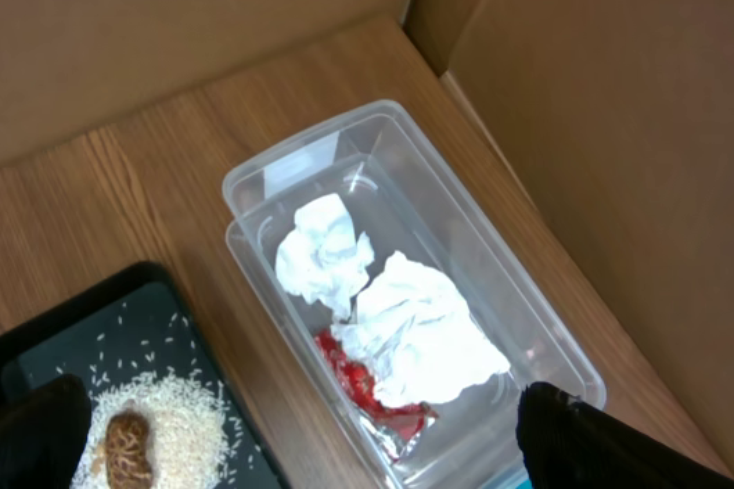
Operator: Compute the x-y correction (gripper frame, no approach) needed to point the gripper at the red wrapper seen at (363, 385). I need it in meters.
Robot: 0.050 m to the right, 0.223 m down.
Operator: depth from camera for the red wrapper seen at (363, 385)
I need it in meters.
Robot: About 0.406 m.
